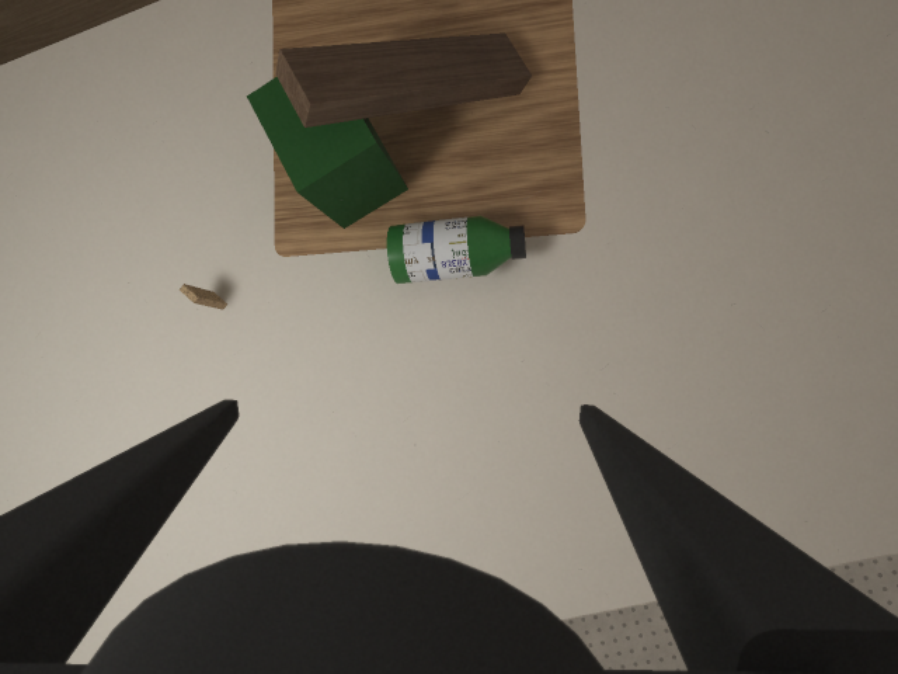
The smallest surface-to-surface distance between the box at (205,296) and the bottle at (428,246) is 189 mm.
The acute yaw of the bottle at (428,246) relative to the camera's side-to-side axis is 3 degrees.
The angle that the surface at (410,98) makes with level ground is 89 degrees.
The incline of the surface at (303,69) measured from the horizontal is 38 degrees.
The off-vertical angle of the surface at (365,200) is 0 degrees.
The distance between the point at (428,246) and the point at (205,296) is 232 mm.
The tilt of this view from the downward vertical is 11 degrees.
